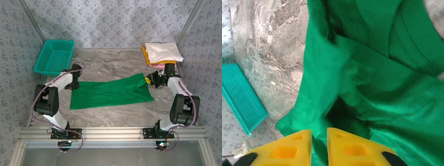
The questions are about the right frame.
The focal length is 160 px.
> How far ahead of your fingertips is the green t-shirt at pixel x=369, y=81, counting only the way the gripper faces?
Approx. 9.0 centimeters.
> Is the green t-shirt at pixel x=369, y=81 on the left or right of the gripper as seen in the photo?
Easy: right.
